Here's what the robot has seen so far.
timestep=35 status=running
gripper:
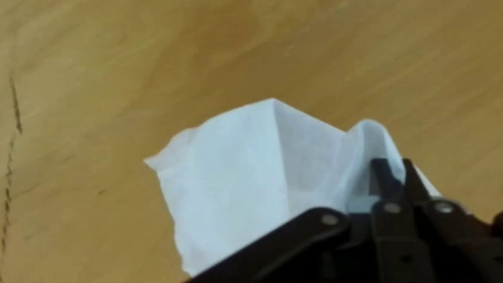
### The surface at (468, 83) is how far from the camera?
19.4 cm

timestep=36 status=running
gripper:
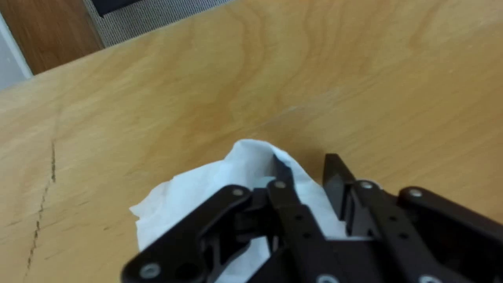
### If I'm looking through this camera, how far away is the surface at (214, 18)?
15.6 cm

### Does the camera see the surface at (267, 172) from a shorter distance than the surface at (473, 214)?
Nope

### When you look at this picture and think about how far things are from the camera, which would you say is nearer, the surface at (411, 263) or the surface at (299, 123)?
The surface at (411, 263)

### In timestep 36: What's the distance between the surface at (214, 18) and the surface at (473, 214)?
14.8 cm

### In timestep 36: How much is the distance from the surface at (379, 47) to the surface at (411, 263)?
13.5 cm

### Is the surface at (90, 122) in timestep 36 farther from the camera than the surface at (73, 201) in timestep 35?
Nope

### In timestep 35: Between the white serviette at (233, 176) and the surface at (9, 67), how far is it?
9.4 cm

